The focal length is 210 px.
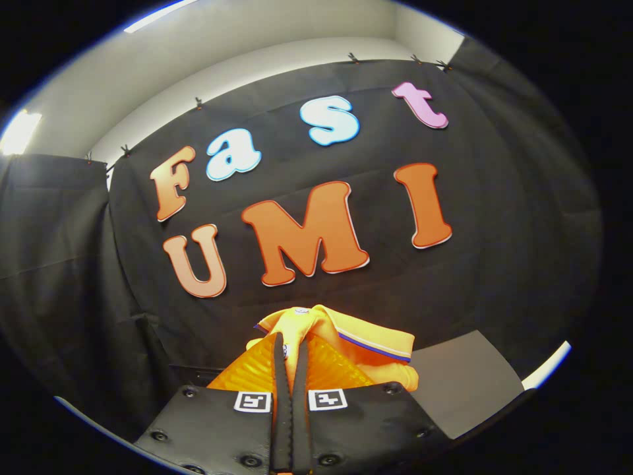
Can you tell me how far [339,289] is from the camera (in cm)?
70.5

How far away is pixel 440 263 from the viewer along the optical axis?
66.3cm

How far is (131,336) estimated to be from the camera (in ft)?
1.916

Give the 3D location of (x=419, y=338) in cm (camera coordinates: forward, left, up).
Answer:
(68.9, -42.9, -45.5)

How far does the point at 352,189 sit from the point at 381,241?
0.711 ft

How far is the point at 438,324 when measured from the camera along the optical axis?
0.678m

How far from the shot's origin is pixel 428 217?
25.68 inches

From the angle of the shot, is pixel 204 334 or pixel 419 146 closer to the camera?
pixel 419 146

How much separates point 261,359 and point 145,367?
1111 mm

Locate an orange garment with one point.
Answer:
[370, 349]

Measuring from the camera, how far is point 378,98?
63.5cm

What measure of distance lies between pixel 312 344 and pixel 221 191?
750 millimetres

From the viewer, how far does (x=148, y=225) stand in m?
0.772

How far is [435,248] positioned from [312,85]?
2.853 ft

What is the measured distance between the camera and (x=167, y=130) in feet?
2.418

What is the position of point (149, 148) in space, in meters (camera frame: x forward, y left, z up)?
(0.754, 0.856, 0.557)

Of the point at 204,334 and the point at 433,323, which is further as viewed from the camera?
the point at 204,334
